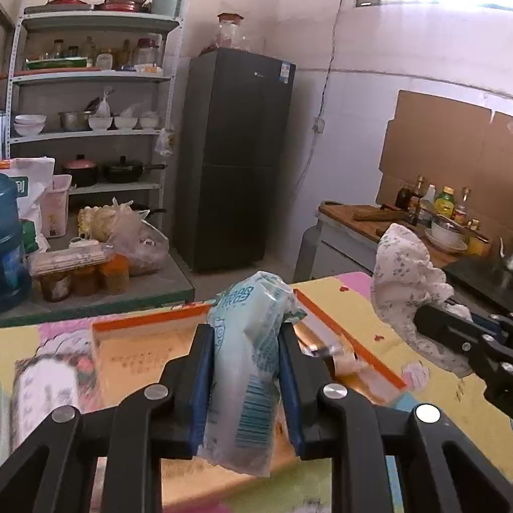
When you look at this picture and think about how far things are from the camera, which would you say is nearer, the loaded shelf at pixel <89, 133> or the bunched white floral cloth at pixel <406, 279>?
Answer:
Looks like the bunched white floral cloth.
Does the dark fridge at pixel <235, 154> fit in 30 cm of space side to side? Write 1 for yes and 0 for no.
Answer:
0
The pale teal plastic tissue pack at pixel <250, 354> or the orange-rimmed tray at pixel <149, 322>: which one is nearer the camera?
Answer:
Going with the pale teal plastic tissue pack.
